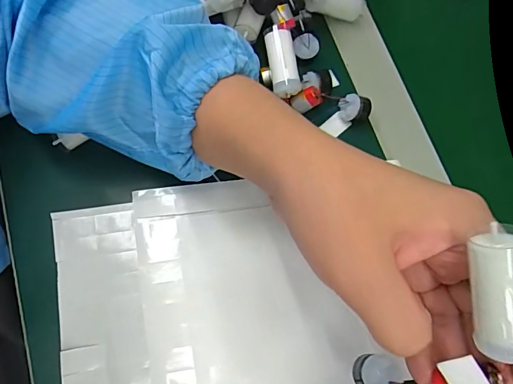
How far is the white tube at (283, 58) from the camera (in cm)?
31.9
